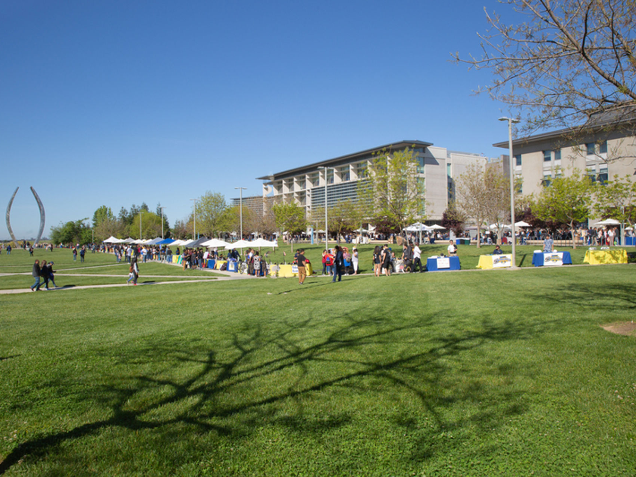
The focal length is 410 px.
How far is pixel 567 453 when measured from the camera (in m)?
4.12

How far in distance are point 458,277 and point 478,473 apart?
17.0 m

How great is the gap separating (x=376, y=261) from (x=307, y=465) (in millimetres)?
19789

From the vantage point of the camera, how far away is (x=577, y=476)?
377 centimetres

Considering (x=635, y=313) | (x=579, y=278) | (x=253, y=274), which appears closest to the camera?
(x=635, y=313)

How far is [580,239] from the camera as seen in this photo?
5025 cm

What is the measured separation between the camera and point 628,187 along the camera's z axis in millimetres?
32224

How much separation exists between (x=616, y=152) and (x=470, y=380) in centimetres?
718

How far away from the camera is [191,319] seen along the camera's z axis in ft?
35.7

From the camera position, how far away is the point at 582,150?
904cm

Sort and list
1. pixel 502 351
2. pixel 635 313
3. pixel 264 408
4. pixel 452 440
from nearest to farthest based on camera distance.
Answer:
pixel 452 440
pixel 264 408
pixel 502 351
pixel 635 313

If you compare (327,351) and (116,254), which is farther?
(116,254)

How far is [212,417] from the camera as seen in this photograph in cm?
496

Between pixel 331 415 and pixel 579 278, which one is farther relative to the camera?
pixel 579 278

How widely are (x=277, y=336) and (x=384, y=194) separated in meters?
30.3

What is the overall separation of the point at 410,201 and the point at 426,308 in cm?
2592

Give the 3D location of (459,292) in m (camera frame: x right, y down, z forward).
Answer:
(5.10, 1.94, 14.86)

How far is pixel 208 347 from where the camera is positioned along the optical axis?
793cm

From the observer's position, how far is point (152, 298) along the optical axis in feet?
53.0

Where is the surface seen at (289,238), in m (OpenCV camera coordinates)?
(-4.99, -0.06, 72.02)

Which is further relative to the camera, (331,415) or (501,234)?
(501,234)

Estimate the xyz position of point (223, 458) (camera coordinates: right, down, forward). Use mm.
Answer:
(-949, 2211, 4119)

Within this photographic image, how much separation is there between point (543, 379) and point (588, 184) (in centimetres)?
3697
